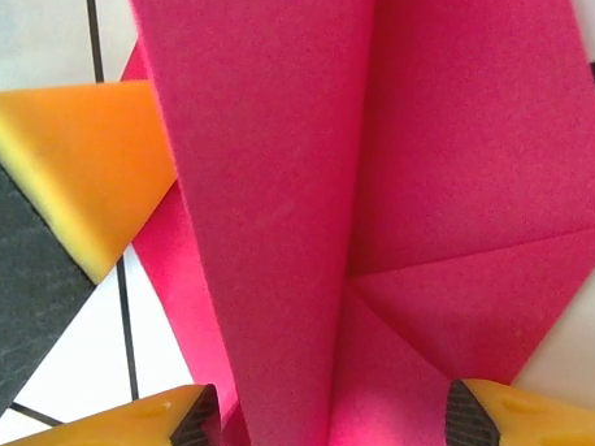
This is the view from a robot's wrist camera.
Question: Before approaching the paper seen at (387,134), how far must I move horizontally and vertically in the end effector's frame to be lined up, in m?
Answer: right 0.010 / up 0.044

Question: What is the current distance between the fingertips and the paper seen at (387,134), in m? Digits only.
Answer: 0.051

